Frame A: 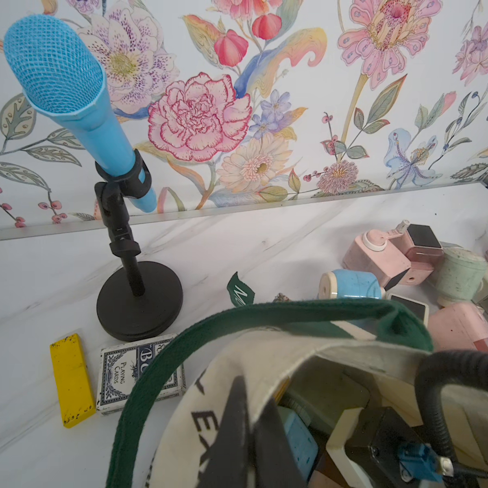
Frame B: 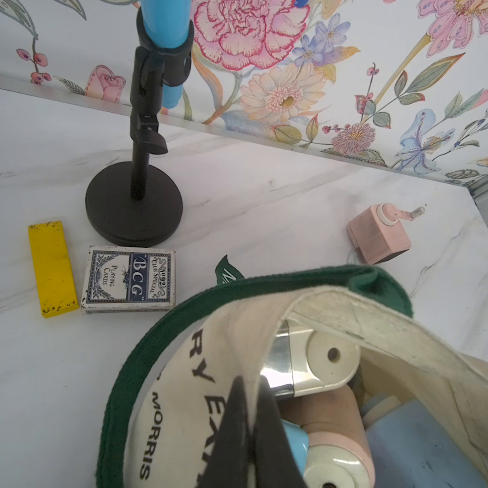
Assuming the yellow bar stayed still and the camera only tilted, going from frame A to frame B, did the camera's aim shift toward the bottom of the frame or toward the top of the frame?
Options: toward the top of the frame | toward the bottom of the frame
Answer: toward the bottom of the frame
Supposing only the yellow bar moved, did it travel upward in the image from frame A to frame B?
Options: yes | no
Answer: yes
